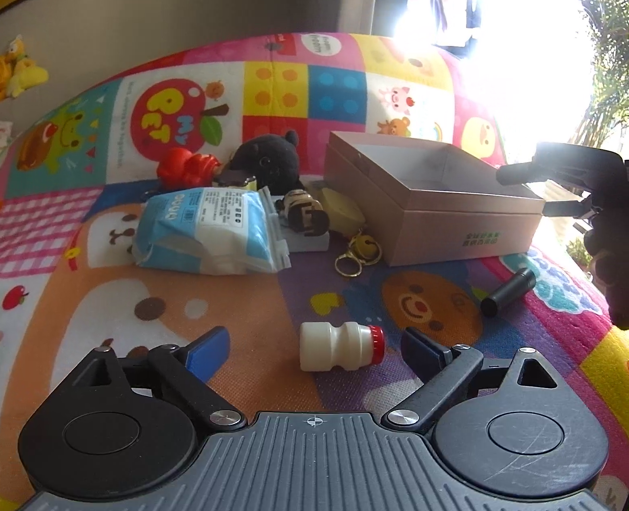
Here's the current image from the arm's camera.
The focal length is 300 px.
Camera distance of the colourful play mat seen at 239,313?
186 mm

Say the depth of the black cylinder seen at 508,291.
202 mm

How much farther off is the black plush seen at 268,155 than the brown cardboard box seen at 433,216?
51 mm

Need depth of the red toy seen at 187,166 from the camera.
300 mm

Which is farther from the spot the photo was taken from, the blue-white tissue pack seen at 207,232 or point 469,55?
Point 469,55

